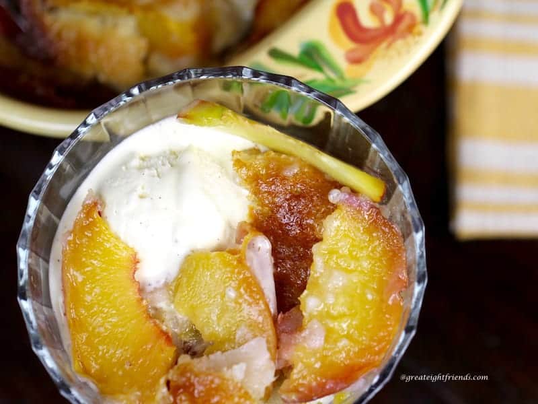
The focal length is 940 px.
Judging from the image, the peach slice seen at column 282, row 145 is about 53 mm long.
